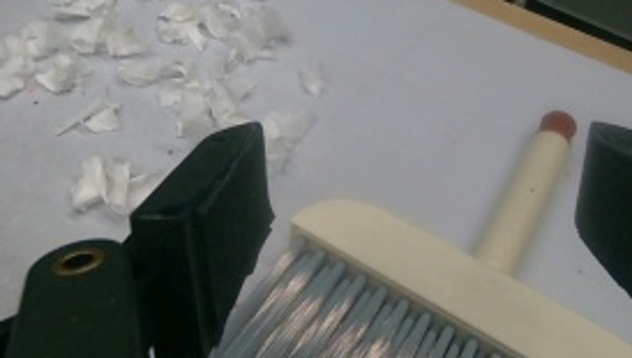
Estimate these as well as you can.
The estimated depth of the surface at 557,202 from the camera is 10.5 inches.
The estimated depth of the surface at 347,130 from the camera is 11.3 inches.
The estimated depth of the surface at 236,345 from the camera is 7.1 inches.
The estimated depth of the surface at 575,278 from the camera is 9.1 inches.
The estimated depth of the surface at 423,209 from the camera is 9.9 inches.
